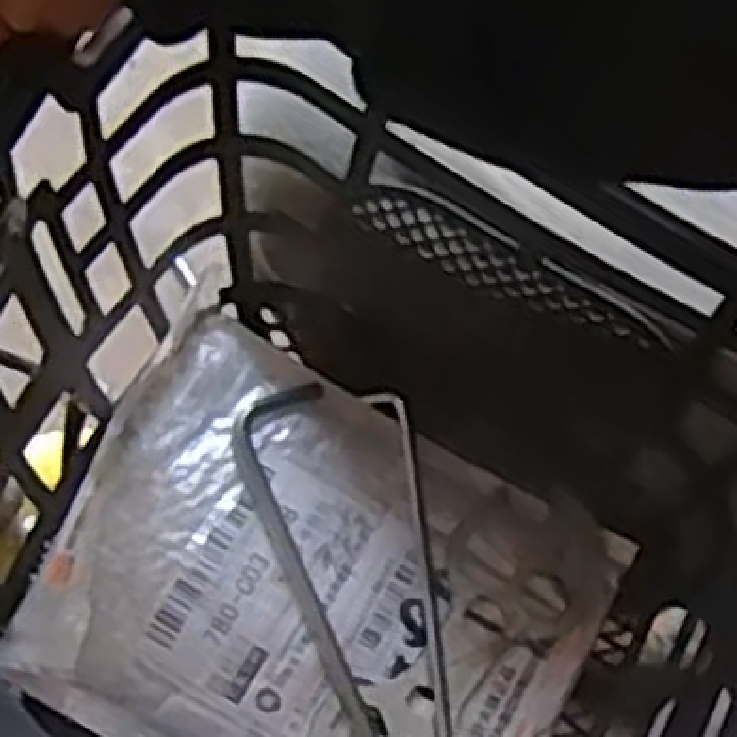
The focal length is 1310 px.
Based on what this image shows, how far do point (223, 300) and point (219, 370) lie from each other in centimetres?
2.1

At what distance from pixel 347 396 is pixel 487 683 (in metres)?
0.098

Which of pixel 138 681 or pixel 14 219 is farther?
pixel 138 681

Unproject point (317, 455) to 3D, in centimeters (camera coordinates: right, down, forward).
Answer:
(-1.5, 2.6, 39.8)

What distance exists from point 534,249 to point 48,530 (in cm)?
15.3

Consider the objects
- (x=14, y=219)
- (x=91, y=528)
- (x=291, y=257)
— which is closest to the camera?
(x=14, y=219)

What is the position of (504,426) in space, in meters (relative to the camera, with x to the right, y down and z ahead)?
(0.041, 0.018, 0.398)

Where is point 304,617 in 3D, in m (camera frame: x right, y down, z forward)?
(-0.018, 0.072, 0.374)

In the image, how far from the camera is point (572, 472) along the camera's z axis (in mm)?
398

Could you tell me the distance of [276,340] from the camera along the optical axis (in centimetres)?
41.8

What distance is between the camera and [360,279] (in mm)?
386

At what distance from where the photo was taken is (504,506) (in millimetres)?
402

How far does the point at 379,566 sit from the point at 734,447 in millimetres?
107

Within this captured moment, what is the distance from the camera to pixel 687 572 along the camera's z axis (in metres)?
0.372

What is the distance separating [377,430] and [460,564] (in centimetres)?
4.9

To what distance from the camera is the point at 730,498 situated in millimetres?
358

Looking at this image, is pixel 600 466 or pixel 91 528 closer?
pixel 91 528

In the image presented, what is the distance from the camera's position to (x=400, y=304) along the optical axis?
38.6 cm

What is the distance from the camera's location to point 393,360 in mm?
404

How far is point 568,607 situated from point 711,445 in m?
0.069

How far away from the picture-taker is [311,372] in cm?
40.8

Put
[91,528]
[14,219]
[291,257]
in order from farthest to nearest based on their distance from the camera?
[291,257] > [91,528] > [14,219]

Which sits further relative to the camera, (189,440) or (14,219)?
(189,440)
